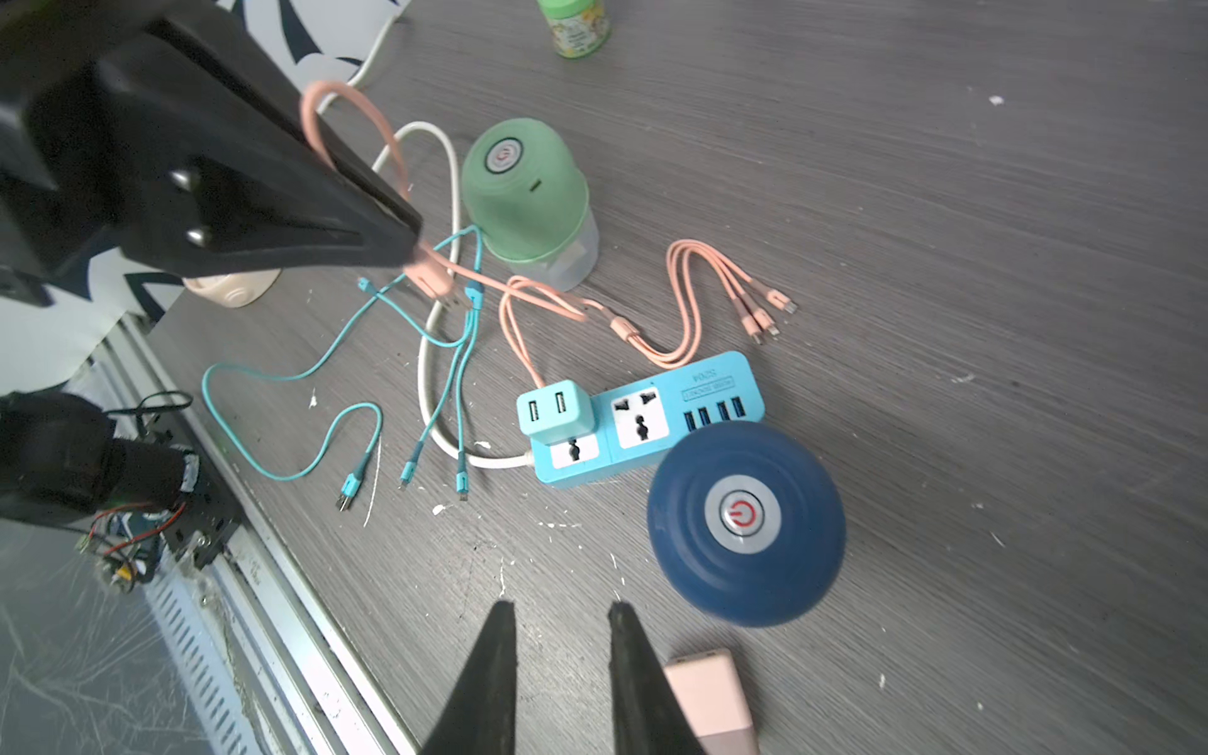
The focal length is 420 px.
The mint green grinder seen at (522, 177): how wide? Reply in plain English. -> Looks like 8.3 cm.
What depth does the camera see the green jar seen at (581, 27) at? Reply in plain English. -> Maybe 43.3 cm.
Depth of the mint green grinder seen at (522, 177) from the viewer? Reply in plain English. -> Maybe 27.8 cm.
